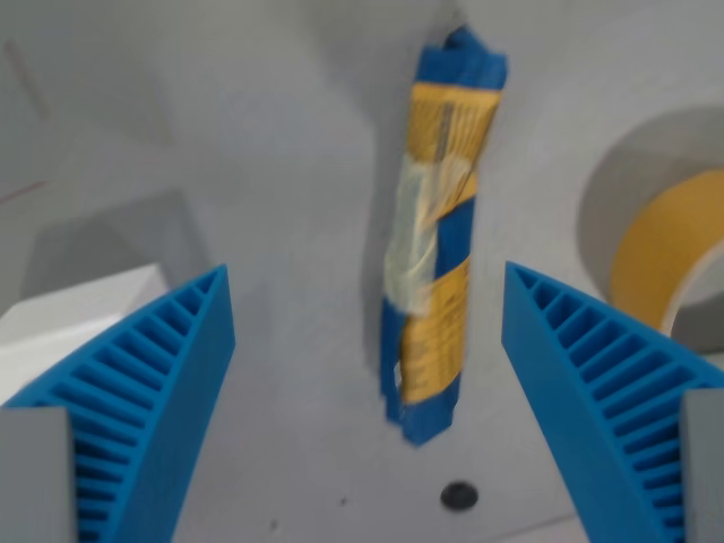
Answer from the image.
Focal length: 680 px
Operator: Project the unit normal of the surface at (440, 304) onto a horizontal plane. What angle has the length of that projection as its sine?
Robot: 43 deg
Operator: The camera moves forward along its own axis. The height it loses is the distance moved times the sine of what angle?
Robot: 68 deg
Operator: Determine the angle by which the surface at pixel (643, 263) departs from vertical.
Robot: 0 deg
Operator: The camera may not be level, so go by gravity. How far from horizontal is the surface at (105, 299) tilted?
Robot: 86 deg
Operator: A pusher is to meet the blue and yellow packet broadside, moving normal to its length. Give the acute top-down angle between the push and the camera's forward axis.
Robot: 88 deg
